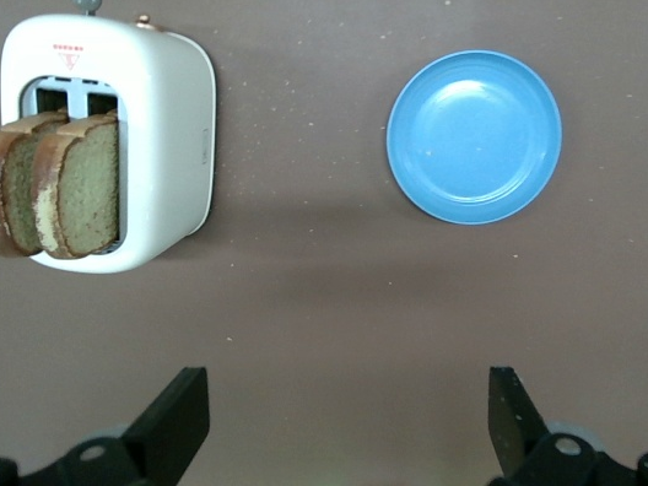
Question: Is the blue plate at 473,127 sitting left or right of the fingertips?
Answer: right

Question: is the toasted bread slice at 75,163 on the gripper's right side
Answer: nope

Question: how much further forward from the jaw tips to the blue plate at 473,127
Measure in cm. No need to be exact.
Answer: about 40 cm

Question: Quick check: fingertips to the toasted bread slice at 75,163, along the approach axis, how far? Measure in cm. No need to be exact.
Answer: about 19 cm

